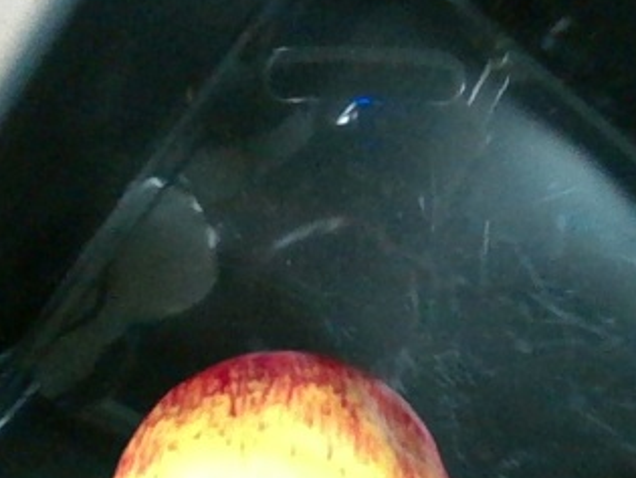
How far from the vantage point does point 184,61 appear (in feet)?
0.621

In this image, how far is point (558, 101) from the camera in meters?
0.209

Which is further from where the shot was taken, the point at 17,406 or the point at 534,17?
the point at 17,406

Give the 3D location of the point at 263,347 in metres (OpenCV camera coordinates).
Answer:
(-0.016, 0.032, 0.229)

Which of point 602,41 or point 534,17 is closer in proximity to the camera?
point 602,41

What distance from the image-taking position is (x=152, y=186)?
8.72 inches

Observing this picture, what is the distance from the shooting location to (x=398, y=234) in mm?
219

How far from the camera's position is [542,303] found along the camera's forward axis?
8.66 inches

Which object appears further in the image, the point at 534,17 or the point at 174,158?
the point at 174,158

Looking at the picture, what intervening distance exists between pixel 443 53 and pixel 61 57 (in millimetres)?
112

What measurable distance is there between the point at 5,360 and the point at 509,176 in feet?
0.511

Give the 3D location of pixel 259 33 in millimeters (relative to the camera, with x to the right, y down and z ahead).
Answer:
(-15, -54, 211)

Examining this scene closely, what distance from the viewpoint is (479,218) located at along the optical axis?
0.217 m

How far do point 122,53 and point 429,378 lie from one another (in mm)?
129

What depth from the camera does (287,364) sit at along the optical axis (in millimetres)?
144

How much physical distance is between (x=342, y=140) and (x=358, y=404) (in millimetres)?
98

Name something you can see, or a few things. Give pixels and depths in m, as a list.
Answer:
- box floor [485,210]: 0.216 m

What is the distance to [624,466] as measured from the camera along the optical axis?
0.228 metres
